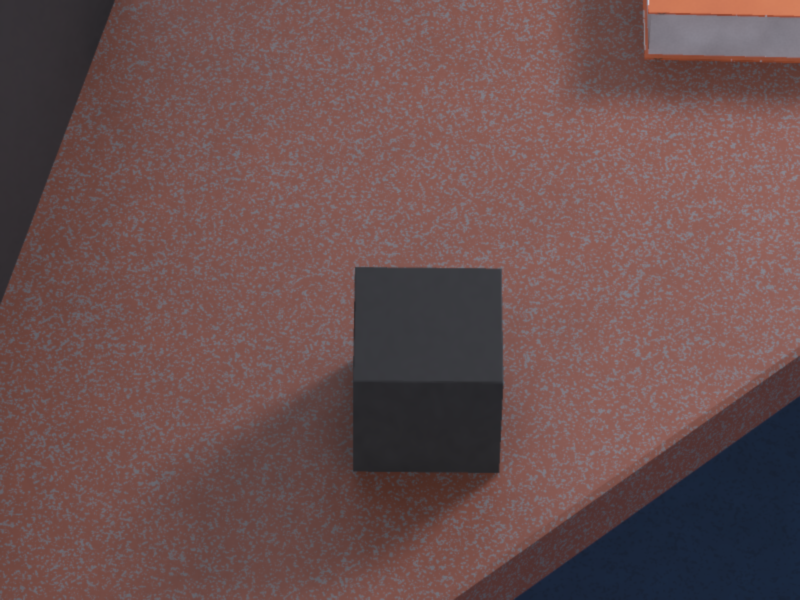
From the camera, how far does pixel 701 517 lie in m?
2.406

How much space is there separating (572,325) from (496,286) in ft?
0.209

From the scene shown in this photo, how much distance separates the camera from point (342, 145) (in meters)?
1.412

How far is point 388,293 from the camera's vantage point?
130.0 cm

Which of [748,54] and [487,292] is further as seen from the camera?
[748,54]

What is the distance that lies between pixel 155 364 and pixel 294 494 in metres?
0.077

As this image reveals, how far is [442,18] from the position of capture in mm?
1455

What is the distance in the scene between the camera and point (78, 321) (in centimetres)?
135.7

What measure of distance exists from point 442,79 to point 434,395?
193mm

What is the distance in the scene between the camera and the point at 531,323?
4.455ft

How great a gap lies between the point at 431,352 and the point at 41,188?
0.624 ft

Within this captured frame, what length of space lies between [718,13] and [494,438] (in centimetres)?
21.7

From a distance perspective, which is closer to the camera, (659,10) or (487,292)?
(487,292)

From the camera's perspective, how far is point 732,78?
1.436m

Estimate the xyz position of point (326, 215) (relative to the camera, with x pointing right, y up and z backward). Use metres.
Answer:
(-0.027, 0.031, -1.390)

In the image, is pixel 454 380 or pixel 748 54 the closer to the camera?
pixel 454 380

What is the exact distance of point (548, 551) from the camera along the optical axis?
1310mm

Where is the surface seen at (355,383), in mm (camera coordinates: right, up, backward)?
(-15, -28, -1276)

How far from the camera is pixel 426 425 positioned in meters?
1.293

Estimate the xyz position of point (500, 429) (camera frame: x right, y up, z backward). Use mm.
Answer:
(35, -45, -1295)

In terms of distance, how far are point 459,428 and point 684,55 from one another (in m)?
0.220
